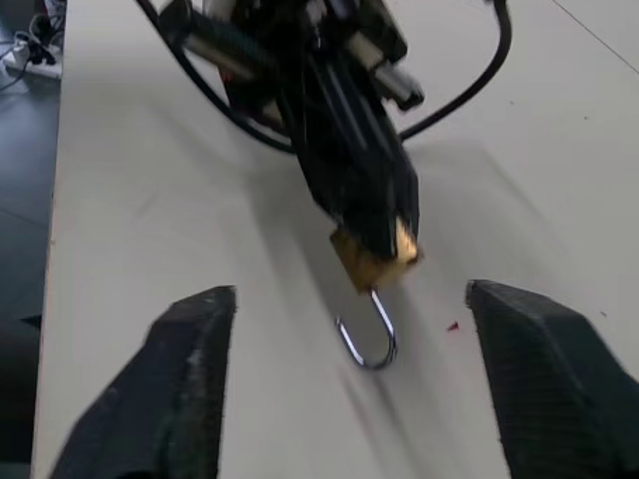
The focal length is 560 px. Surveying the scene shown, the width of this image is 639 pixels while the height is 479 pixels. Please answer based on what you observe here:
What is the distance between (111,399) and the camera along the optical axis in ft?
0.221

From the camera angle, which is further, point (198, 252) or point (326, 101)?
point (198, 252)

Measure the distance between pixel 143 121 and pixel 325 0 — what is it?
16.5 centimetres

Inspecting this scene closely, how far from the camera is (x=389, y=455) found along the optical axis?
196 millimetres

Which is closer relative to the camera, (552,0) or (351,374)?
(351,374)

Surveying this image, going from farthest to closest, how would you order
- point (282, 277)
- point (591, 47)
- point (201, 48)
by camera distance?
point (591, 47) → point (282, 277) → point (201, 48)

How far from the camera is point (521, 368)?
0.262 feet

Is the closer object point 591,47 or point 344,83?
point 344,83

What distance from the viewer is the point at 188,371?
69mm

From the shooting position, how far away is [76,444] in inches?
2.45

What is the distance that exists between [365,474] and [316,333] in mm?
58

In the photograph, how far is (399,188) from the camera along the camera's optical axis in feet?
0.586

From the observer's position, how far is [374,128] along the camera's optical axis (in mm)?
183

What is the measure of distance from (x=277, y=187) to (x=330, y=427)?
0.125 m

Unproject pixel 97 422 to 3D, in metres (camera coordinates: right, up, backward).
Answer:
(-0.026, -0.022, -0.064)

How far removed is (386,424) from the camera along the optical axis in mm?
203

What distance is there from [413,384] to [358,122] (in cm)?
10.1

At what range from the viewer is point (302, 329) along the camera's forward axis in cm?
22.7

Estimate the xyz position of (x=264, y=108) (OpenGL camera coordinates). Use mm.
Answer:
(-21, 50, -213)

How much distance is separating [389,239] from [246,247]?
97 millimetres

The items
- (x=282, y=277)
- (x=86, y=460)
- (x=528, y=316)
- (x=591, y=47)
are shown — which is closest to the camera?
(x=86, y=460)

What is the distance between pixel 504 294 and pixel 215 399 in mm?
51

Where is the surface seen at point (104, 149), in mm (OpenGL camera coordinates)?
(-117, 49, -299)
